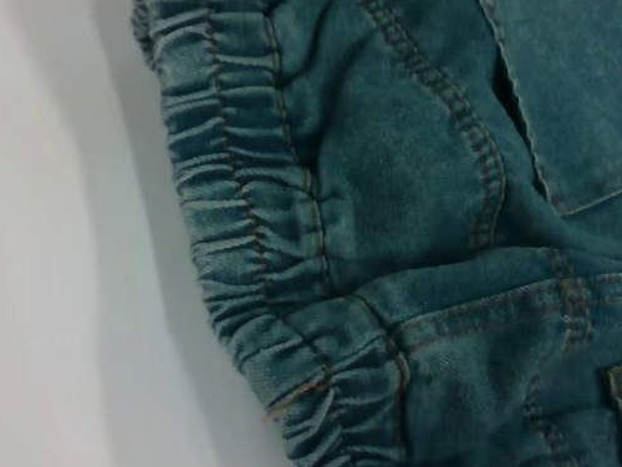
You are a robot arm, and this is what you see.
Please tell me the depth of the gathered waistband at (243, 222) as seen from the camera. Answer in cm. 21.6 cm
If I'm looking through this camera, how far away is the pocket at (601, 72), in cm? 31.6 cm
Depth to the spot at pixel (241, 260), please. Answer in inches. 8.4 in
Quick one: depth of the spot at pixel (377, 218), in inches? 9.0 in
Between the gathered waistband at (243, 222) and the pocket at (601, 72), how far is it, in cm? 18.4 cm
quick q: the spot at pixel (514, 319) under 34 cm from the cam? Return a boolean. true
